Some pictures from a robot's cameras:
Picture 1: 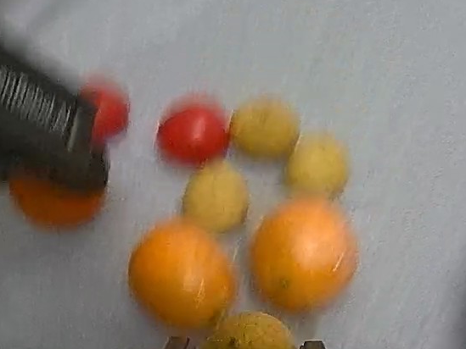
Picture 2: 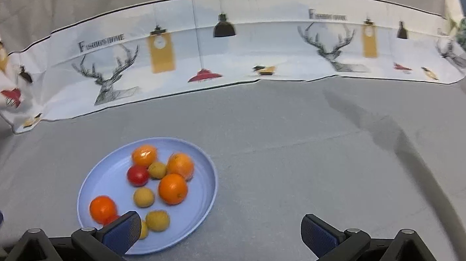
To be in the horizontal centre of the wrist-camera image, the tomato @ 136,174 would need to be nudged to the right.
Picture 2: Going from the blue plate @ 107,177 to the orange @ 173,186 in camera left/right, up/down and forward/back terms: 4.6 inches right, 0.2 inches down and 2.0 inches back.
